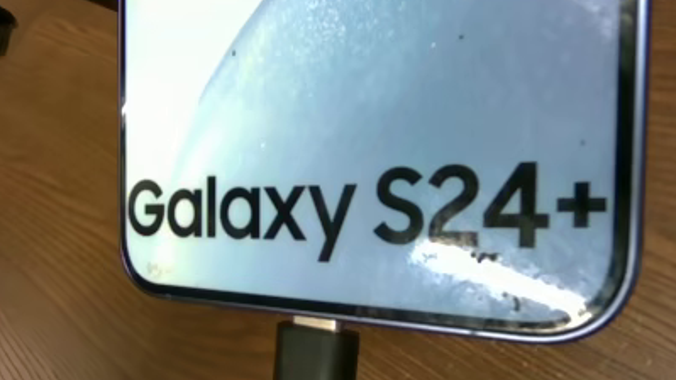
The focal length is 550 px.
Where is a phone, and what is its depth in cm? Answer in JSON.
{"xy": [385, 99], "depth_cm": 6.7}
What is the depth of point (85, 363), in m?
0.417
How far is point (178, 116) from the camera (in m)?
0.080
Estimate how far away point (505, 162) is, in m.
0.062
